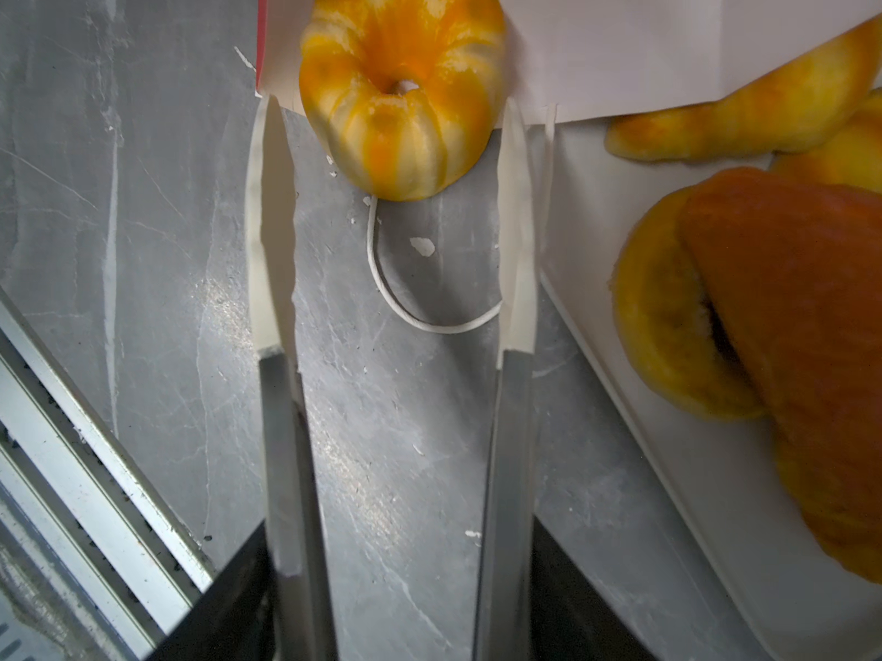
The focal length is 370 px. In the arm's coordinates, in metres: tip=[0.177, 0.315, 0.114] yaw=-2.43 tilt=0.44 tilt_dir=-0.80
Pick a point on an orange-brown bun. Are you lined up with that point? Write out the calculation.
Orange-brown bun: pixel (818, 343)
Going straight down, the gripper lands at: (399, 415)
Gap right in the image ≈ 0.137 m
Gap up in the image ≈ 0.041 m
Image right, in the arm's axes = (cos(yaw), sin(yaw)) = (cos(-2.43), sin(-2.43)) = (-0.757, -0.653)
Image up, in the arm's axes = (-sin(yaw), cos(yaw)) = (0.653, -0.757)
Move = gap right × image right + gap up × image up = 0.137 × (-0.757, -0.653) + 0.041 × (0.653, -0.757) = (-0.077, -0.120) m
New position = tip + move = (0.177, 0.315) + (-0.077, -0.120) = (0.100, 0.195) m
Distance to move = √((-0.077)² + (-0.120)²) = 0.143 m
Lined up (within 0.02 m)? 0.143 ≥ 0.02, so no
